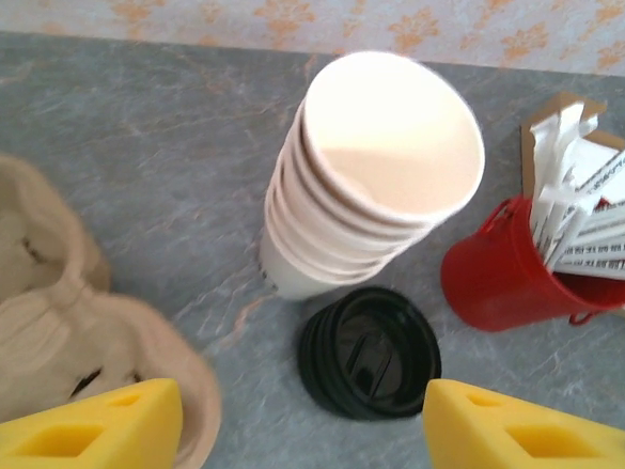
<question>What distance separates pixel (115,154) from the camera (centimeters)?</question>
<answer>around 35.3 centimeters</answer>
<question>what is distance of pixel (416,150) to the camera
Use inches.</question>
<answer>around 8.4 inches</answer>
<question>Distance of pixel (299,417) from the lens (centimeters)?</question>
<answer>around 31.7 centimeters</answer>
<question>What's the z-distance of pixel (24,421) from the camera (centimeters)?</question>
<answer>around 6.8 centimeters</answer>
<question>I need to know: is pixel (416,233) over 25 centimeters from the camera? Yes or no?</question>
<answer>no</answer>
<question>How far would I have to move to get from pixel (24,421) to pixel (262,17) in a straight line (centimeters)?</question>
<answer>around 42.2 centimeters</answer>
